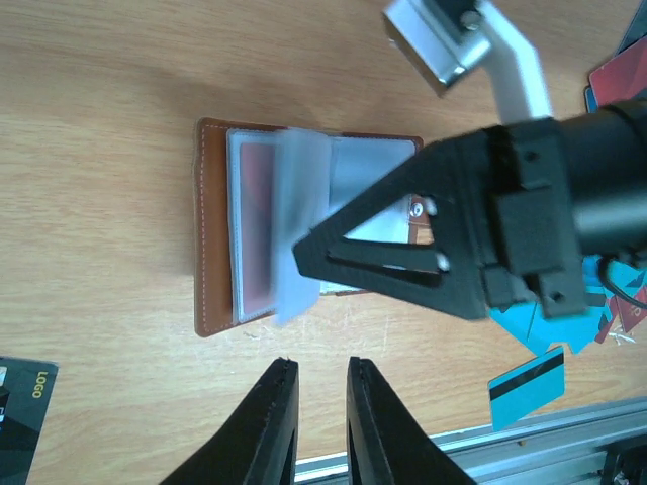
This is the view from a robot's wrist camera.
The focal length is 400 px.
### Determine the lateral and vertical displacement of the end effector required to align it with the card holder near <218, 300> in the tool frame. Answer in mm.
left by 51 mm, down by 37 mm

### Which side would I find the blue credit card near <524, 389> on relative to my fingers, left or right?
right

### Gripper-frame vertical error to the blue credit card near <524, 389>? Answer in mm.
down by 198 mm

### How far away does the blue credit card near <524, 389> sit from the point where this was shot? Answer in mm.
roughly 346 mm

